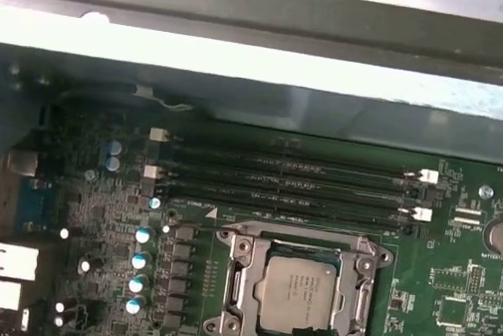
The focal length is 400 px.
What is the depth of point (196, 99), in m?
0.201
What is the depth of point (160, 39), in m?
0.079
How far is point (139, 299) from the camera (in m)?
0.231
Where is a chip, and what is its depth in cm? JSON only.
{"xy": [295, 293], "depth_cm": 22.6}
